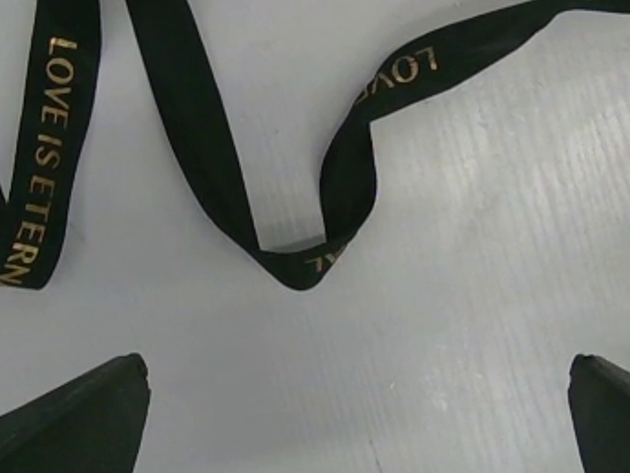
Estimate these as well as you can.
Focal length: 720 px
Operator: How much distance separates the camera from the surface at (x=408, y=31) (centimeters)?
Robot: ~27.5 centimeters.
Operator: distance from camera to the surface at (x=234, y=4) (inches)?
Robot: ~10.9 inches.
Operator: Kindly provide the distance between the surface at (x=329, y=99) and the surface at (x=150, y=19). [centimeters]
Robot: ~7.3 centimeters.
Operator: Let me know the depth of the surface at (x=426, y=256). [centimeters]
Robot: ~28.1 centimeters.
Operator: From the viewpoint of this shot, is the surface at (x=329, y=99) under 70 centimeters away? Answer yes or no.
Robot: Yes.
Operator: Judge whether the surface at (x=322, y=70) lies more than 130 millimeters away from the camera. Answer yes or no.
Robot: Yes.
